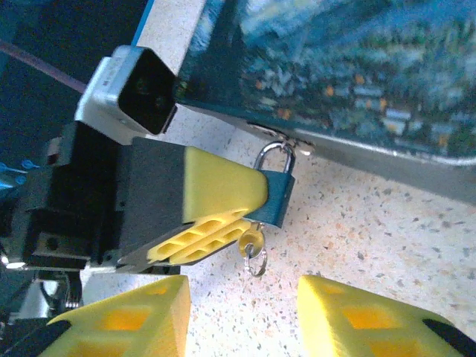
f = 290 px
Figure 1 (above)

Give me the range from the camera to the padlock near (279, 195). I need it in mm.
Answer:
133mm
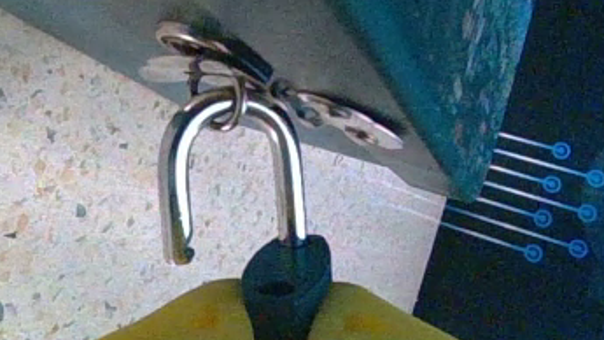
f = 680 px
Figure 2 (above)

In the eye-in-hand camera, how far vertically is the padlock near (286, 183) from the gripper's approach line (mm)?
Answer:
15mm up
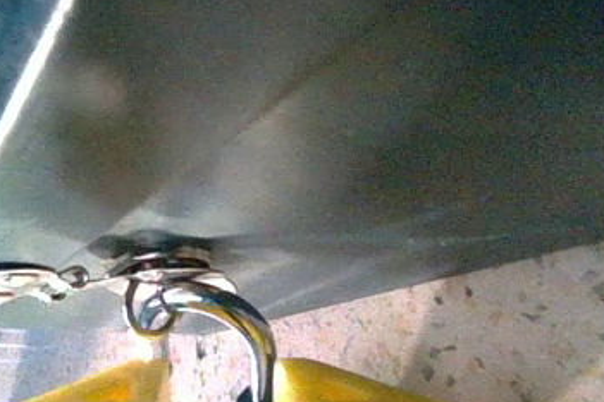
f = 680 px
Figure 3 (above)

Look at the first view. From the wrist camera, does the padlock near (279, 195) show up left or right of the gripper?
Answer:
right
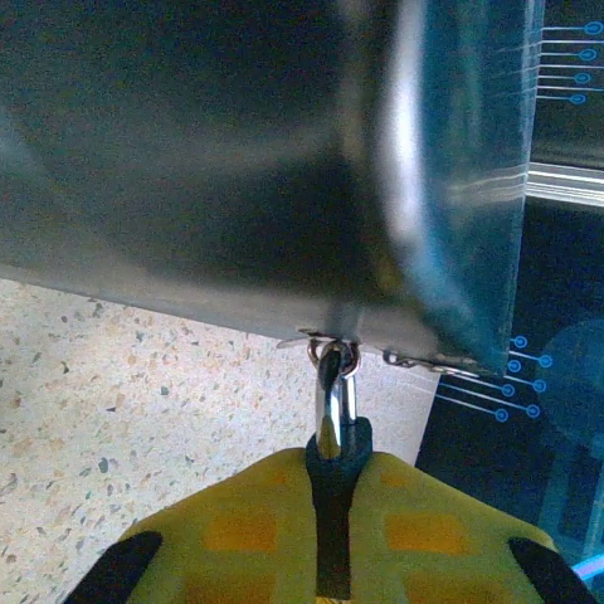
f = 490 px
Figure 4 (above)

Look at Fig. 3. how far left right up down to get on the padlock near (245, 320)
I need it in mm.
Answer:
3mm right / 8mm up
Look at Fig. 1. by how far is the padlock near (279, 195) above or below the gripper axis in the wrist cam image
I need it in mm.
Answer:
8mm up
